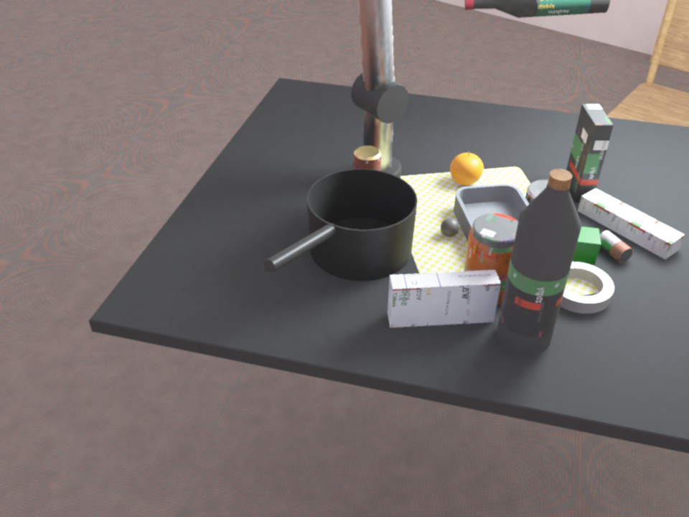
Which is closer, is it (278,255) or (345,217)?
(278,255)

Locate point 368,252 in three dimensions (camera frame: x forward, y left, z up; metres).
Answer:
(1.225, -0.042, 0.011)

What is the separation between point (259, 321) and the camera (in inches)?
46.68

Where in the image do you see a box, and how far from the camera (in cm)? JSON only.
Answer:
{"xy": [588, 149], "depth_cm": 139.1}

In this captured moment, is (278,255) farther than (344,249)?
No

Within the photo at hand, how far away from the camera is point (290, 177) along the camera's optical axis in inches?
60.50

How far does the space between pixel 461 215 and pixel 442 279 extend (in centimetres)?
28.4

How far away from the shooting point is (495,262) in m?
1.153

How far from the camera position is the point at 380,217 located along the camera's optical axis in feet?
4.602

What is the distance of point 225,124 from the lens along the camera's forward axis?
136.67 inches

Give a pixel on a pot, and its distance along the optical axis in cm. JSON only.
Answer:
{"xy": [357, 210], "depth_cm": 140.3}

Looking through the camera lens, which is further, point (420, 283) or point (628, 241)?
point (628, 241)

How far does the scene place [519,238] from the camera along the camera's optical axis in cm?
102.2

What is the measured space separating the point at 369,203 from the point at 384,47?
29.6 centimetres

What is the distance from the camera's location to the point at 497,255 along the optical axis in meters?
1.144

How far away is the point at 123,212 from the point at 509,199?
189.7 centimetres

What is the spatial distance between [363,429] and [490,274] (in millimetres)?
1024

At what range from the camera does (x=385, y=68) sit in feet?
4.413

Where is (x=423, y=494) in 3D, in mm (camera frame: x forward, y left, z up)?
(1877, -209, -628)
